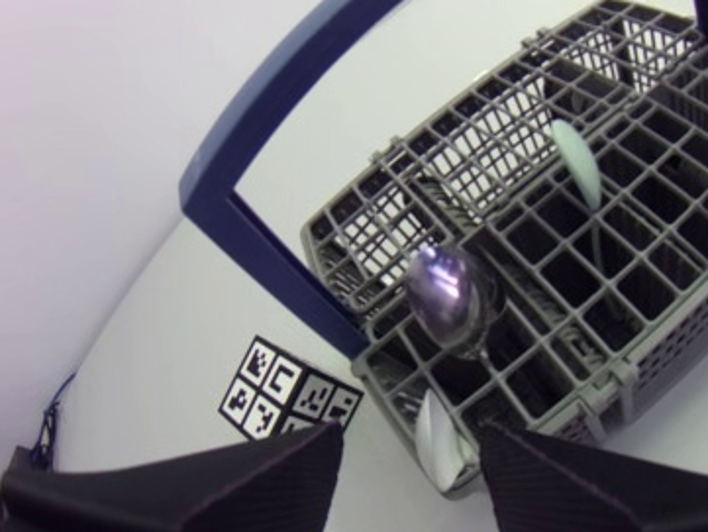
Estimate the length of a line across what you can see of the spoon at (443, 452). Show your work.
Real size ~ 2.3 cm
Opposite edges: (418, 416), (460, 475)
Size in the image = sqrt((460 - 418)**2 + (475 - 416)**2) = 72 px
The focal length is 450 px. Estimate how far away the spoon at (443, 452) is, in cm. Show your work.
Distance = focal length * real size / size in the image = 450 * 2.3 / 72 = 14.4 cm
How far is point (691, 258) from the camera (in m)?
0.120
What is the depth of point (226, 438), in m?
0.349
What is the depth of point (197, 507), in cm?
4.5
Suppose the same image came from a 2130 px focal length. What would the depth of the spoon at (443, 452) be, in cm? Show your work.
Distance = focal length * real size / size in the image = 2130 * 2.3 / 72 = 68.0 cm
